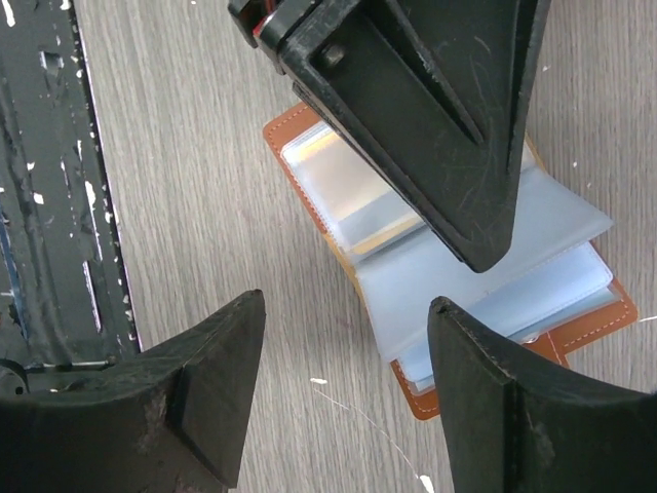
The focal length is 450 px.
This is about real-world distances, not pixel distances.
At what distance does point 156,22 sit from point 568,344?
0.23 metres

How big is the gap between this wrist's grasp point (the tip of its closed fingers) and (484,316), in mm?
69

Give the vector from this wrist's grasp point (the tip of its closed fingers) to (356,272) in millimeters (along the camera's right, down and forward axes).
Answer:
(8, -8, 61)

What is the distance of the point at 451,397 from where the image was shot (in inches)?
4.44

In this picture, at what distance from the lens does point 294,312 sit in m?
0.23

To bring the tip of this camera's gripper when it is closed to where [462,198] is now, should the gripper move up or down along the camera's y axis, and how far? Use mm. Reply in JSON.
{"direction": "up", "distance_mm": 33}

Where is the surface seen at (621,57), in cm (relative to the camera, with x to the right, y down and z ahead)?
(12.8, -8.3, 18.6)

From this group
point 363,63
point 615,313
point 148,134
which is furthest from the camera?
point 148,134

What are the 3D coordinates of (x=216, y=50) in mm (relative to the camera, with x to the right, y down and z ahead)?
(-52, -91, 211)

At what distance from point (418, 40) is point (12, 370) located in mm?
271

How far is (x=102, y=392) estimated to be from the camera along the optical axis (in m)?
0.07

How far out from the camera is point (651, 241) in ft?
0.65

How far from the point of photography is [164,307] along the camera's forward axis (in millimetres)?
238

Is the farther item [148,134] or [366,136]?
[148,134]

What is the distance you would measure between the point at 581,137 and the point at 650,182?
0.04 metres

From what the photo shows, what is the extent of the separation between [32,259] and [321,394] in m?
0.17

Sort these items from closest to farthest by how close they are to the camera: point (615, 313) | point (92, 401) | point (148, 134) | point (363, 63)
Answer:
point (92, 401)
point (363, 63)
point (615, 313)
point (148, 134)

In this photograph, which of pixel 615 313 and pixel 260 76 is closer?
pixel 615 313

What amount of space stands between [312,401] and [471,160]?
168 millimetres

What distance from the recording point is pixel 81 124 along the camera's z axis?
8.91 inches

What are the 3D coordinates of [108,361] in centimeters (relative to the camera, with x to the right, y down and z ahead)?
(-12.0, 6.3, 24.8)

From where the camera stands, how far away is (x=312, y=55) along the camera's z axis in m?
0.09

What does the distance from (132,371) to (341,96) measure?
0.07 m

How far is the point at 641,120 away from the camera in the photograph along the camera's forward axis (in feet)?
0.62

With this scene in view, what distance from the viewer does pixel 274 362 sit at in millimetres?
235

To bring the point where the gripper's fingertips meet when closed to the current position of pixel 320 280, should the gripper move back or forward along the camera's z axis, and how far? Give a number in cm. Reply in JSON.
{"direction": "forward", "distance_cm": 7.5}

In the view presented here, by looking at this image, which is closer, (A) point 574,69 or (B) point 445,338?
(B) point 445,338
